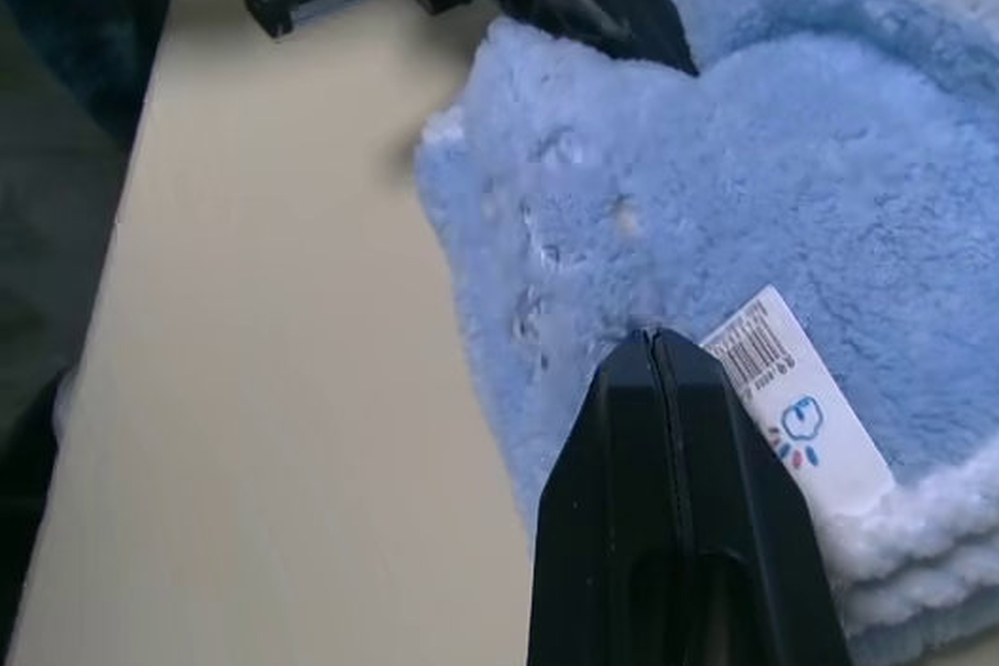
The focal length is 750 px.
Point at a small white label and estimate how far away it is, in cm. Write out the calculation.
Position in the image: (803, 398)
Edges: (735, 312), (868, 512)
Span in the image = √((868 − 735)² + (512 − 312)²) = 240 px
Actual span ≈ 4.1 cm
Distance = focal length × actual span / span in the image = 750 × 4.1 / 240 = 12.8 cm
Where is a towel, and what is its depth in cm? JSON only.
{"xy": [753, 163], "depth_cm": 15.4}
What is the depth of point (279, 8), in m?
0.20
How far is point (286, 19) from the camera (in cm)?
20.3
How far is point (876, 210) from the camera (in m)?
0.14
